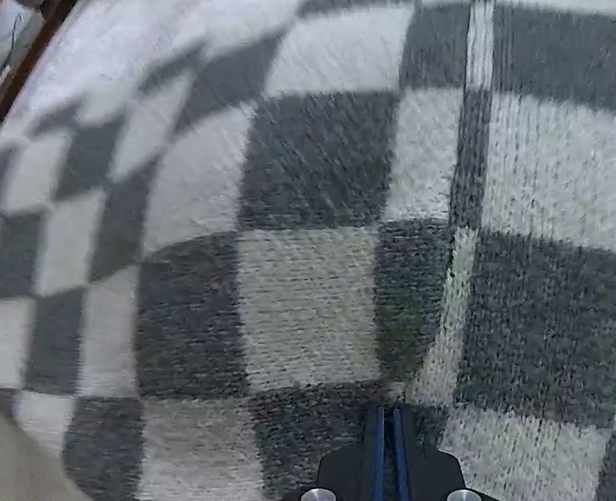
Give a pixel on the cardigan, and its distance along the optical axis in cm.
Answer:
[557,220], 11.0 cm

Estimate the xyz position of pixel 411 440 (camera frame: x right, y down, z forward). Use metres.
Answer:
(0.024, 0.046, 0.093)

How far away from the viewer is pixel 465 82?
13.4 cm

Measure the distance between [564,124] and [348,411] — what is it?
0.115 m

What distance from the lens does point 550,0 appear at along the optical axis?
144 mm

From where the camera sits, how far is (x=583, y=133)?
0.116 metres

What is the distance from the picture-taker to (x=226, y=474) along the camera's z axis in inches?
4.66

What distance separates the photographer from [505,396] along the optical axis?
10.0 cm

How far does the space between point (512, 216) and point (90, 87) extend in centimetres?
37.2

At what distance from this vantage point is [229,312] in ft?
0.427

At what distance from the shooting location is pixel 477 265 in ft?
0.370

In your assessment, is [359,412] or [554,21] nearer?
[359,412]

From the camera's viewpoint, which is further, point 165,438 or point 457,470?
point 165,438

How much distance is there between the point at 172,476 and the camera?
124mm

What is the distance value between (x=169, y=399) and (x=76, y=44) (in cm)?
46.5

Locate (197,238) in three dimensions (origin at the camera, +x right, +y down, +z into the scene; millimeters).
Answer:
(-38, -5, 143)

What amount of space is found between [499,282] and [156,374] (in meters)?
0.115

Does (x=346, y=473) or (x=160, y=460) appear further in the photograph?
(x=160, y=460)
